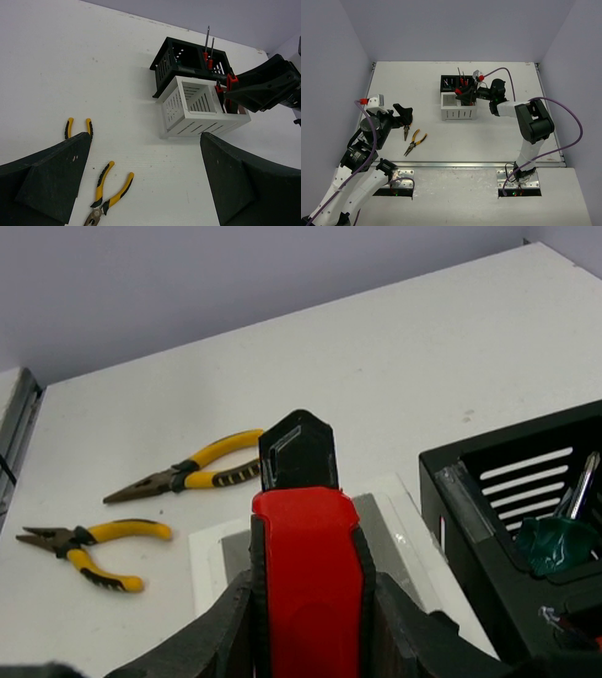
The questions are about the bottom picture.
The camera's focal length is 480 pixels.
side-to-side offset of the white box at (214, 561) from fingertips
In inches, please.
1.7 in to the left
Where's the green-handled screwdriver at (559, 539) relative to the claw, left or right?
right
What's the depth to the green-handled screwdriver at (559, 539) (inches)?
9.1 in
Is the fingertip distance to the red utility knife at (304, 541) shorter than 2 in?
yes
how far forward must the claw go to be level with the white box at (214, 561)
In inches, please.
1.8 in
